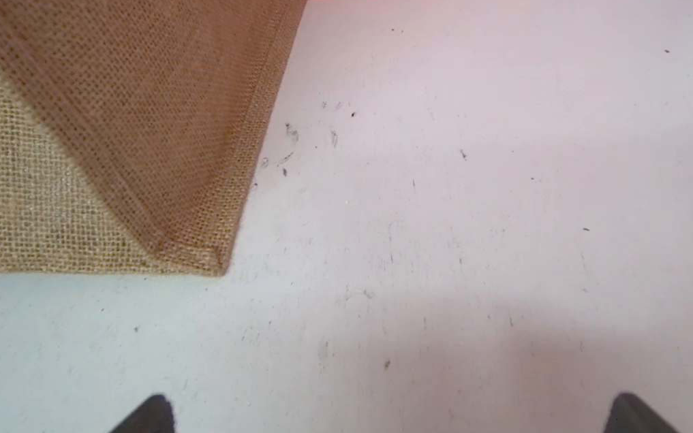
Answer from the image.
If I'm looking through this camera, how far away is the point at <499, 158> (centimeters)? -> 23.9
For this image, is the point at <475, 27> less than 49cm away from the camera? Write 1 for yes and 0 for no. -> 1
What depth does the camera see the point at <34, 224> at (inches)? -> 8.5
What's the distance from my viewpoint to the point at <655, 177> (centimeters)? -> 21.7
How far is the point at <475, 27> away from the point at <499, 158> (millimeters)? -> 140
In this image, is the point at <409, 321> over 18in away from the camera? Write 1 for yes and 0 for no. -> 0
